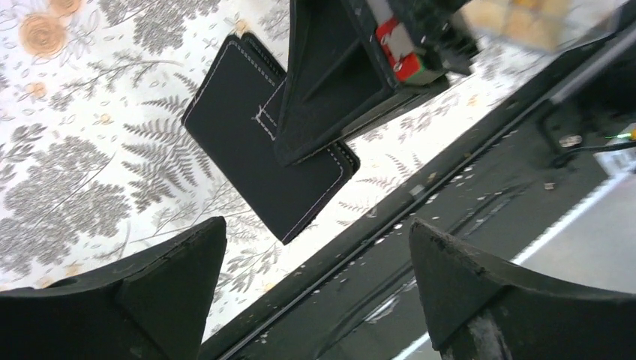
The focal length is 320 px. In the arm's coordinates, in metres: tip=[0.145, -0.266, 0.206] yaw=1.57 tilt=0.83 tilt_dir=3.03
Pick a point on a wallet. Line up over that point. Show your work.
Wallet: at (232, 110)
Where the gripper would land: (308, 214)
Offset right in the picture: about -0.042 m
Offset up in the picture: about 0.058 m
Picture right, in the arm's axes = (cos(yaw), sin(yaw)) = (cos(1.57), sin(1.57)) = (0.001, 1.000)
Picture up, in the arm's axes = (-sin(yaw), cos(yaw)) = (-1.000, 0.001)
Move = offset right * picture right + offset up * picture up = -0.042 * (0.001, 1.000) + 0.058 * (-1.000, 0.001) = (-0.058, -0.042) m
Goal = tip + move = (0.145, -0.266) + (-0.058, -0.042) = (0.087, -0.308) m
Distance to move = sqrt((-0.058)^2 + (-0.042)^2) = 0.072 m
Lined up before the move (within 0.02 m)? 0.072 >= 0.02, so no
